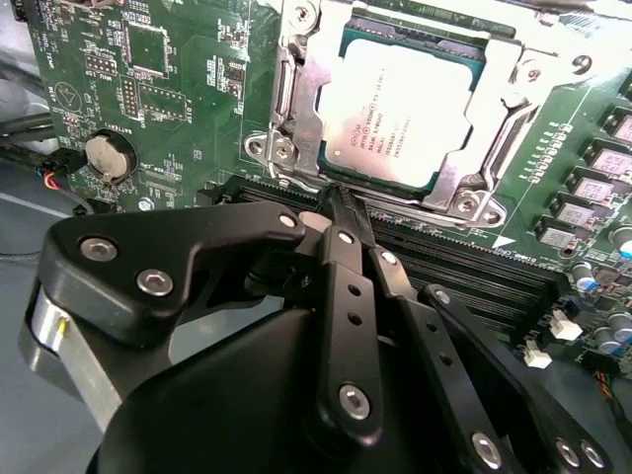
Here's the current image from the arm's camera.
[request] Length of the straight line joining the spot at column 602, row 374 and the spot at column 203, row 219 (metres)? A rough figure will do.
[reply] 0.19 metres.
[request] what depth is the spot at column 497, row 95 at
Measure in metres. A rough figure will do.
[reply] 0.12 metres.
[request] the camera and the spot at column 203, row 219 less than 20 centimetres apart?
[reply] Yes.
